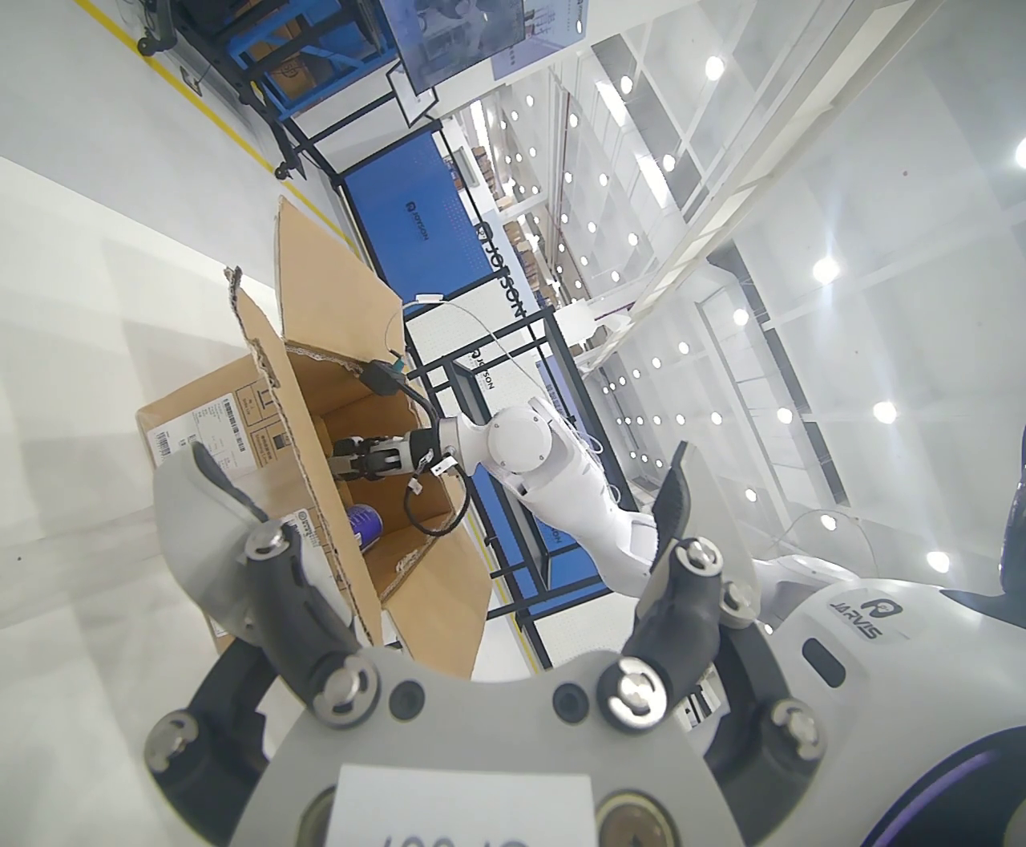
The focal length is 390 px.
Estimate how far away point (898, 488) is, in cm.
386.8
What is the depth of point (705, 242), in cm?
452.7
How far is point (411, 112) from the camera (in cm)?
268.5
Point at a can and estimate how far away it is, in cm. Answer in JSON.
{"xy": [365, 519], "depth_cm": 51.0}
